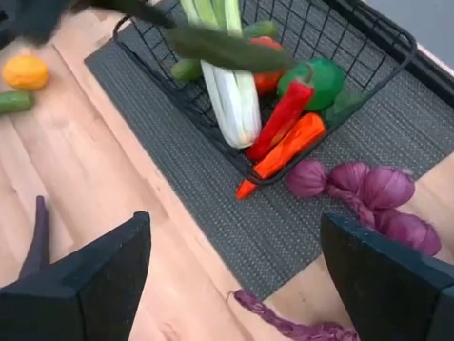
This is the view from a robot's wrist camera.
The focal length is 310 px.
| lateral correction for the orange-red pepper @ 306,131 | Right |
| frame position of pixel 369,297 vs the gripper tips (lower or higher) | Lower |
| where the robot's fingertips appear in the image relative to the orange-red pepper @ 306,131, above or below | Below |
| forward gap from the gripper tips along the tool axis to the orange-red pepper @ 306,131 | 29 centimeters |
